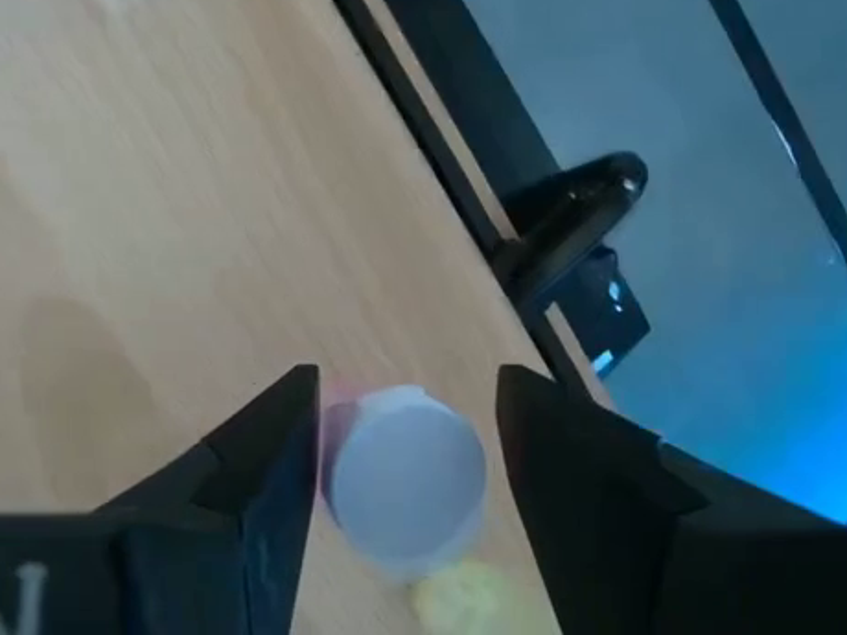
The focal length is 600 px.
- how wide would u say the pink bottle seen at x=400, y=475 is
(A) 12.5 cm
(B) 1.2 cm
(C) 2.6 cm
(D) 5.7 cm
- (C)
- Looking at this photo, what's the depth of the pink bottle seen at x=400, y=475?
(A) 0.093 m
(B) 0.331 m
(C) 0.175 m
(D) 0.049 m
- (A)
